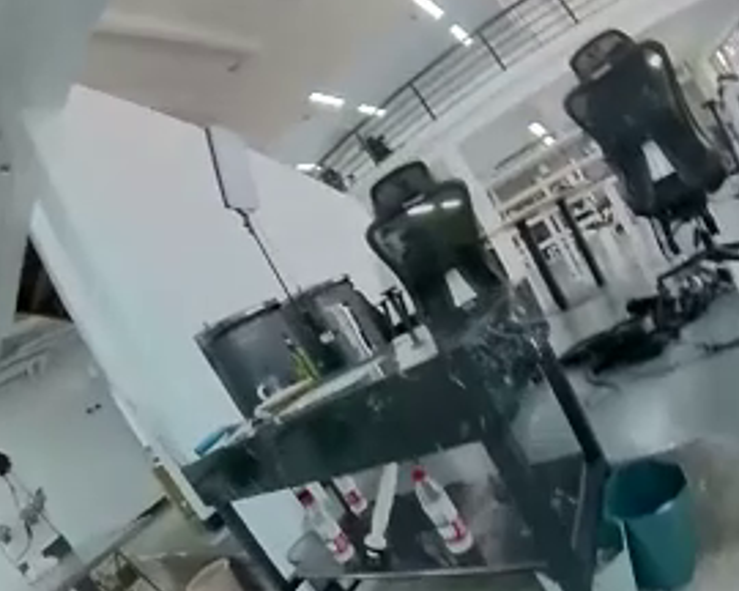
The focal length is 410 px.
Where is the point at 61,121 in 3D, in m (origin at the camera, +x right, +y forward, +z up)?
(-1.506, 1.792, 0.954)

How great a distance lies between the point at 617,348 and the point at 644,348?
0.12m

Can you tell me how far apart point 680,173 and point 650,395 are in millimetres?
1029

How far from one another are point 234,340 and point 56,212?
3.475 feet

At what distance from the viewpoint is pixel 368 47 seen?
626.6 cm

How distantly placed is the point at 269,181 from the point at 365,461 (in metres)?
4.01

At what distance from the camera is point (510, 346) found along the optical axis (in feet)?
2.29

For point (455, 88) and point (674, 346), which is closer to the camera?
point (674, 346)

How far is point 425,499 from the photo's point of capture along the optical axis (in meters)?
0.88

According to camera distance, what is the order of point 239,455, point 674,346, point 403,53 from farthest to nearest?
point 403,53 > point 674,346 > point 239,455

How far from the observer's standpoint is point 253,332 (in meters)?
2.20

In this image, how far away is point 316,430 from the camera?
0.76 meters

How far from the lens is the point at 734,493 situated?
0.78 metres

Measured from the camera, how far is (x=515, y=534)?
2.664 ft

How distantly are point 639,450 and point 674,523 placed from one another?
25.9 cm

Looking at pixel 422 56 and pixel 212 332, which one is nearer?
pixel 212 332

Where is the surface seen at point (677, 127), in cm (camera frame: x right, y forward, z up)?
(128.7, 154.5, 78.2)

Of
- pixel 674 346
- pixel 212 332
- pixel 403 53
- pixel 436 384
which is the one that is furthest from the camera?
pixel 403 53

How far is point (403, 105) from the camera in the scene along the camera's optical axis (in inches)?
274.14

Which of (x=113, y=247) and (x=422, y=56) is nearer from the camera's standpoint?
(x=113, y=247)

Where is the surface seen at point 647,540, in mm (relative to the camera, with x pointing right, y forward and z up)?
(653, 725, -523)

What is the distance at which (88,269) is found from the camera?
163.6cm

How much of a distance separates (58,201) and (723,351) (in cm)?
267.0
